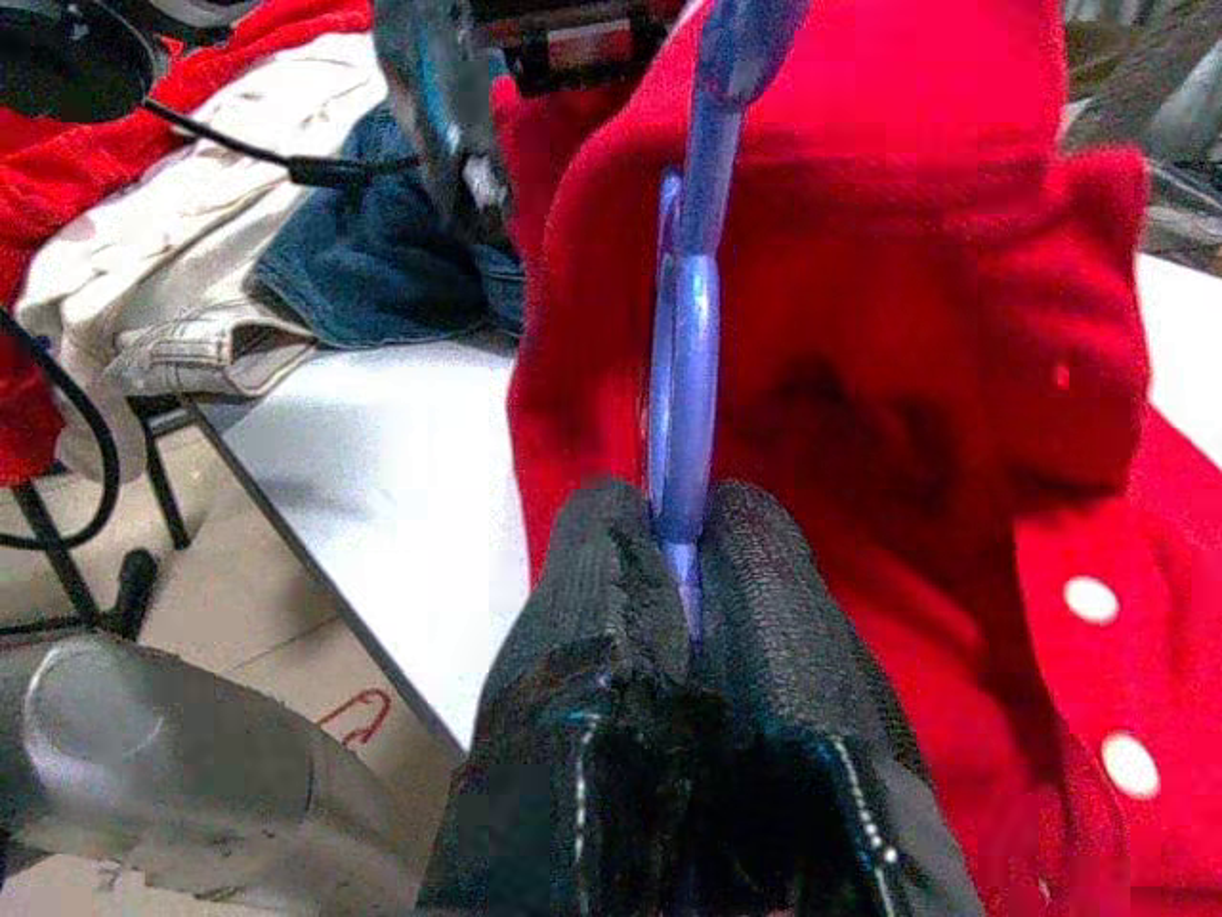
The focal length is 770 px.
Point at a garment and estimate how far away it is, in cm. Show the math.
Position in the image: (363, 262)
Edges: (378, 177), (393, 343)
Size in the image = sqrt((393 - 378)^2 + (343 - 177)^2) = 167 px
Physical size ≈ 8.9 cm
Distance = focal length * physical size / size in the image = 770 * 8.9 / 167 = 41.0 cm
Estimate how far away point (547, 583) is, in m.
0.072
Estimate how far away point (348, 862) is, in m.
0.471
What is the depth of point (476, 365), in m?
0.415
